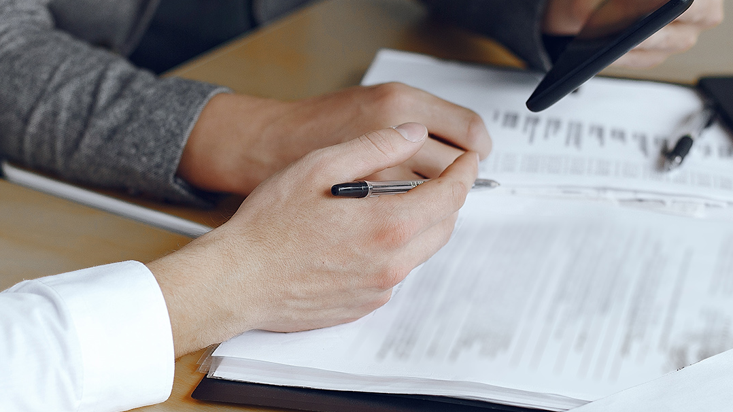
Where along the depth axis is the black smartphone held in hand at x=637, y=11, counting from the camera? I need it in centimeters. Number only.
64.9
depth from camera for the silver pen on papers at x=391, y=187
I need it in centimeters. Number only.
53.1
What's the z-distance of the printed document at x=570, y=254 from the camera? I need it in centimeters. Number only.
56.7
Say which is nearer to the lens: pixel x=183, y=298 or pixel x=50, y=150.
pixel x=183, y=298
